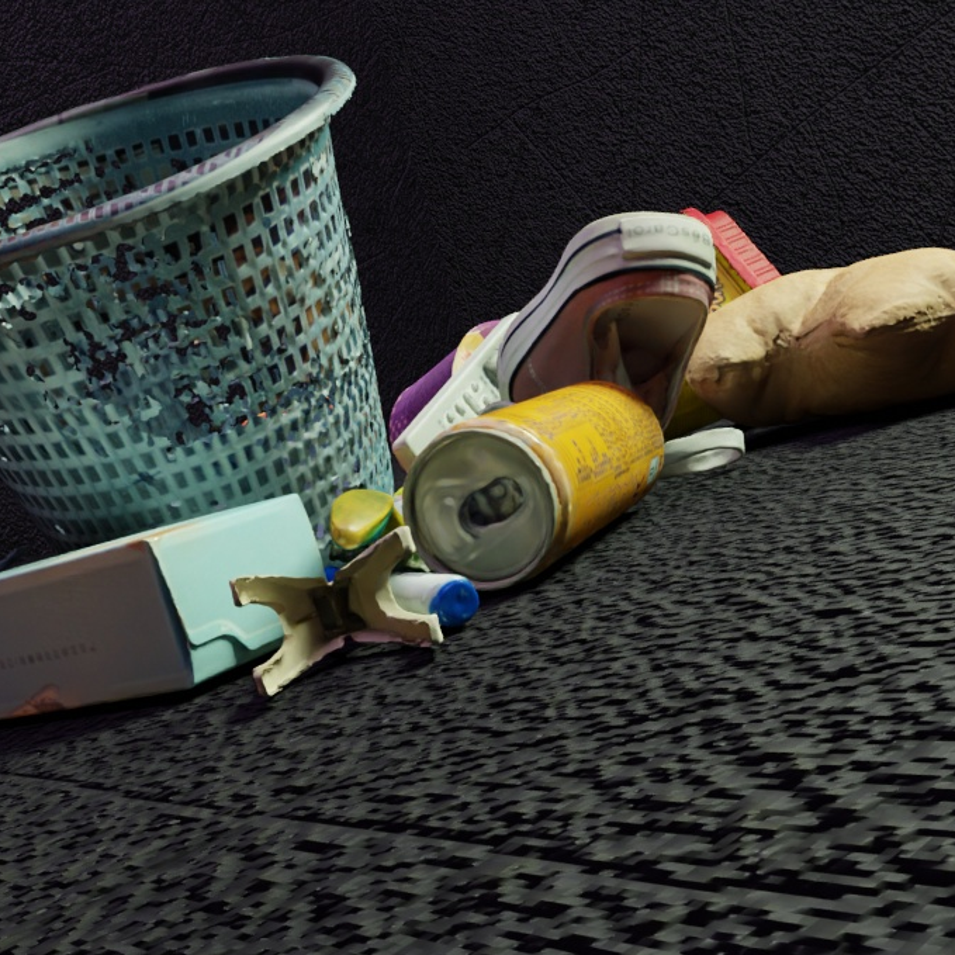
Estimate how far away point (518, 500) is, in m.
0.456
